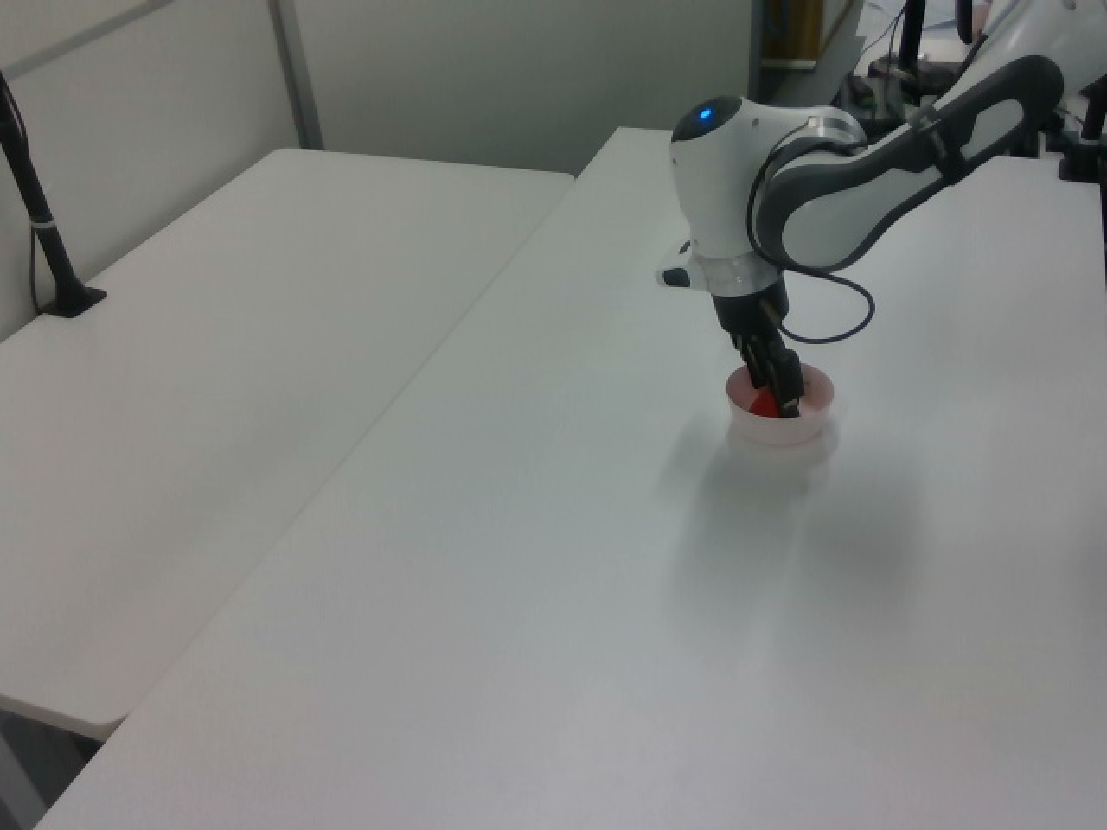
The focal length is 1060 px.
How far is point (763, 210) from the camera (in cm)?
90.4
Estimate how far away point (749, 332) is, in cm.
107.2
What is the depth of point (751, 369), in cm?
118.4
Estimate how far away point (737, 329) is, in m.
1.07
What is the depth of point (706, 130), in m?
0.94
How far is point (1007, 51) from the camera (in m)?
0.82
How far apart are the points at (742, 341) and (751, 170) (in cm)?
22.1
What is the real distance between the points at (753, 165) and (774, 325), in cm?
17.9
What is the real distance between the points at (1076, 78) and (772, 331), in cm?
35.6
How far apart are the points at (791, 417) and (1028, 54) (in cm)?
43.8
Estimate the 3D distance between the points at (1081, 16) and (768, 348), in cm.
40.7
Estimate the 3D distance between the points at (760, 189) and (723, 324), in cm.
15.9
